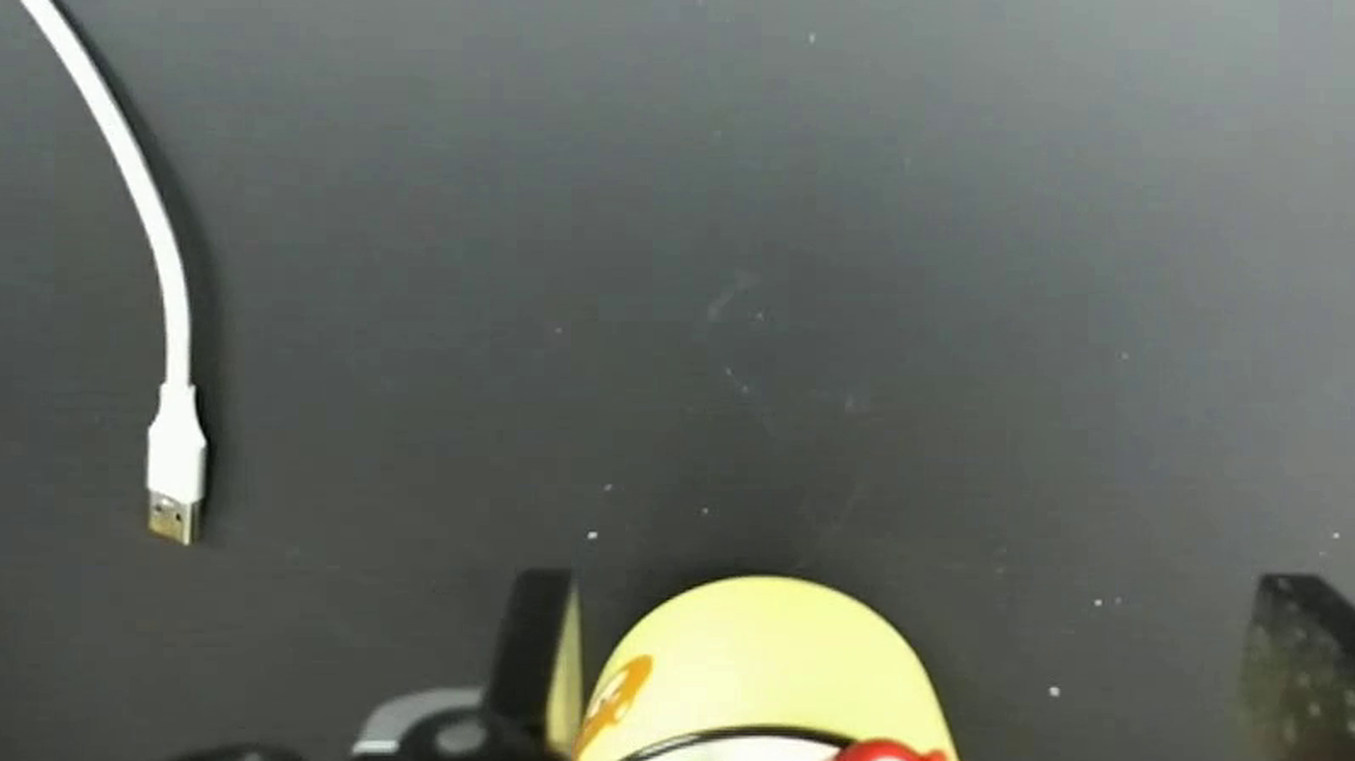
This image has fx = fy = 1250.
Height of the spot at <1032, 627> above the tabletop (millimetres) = 0
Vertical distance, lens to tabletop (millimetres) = 284
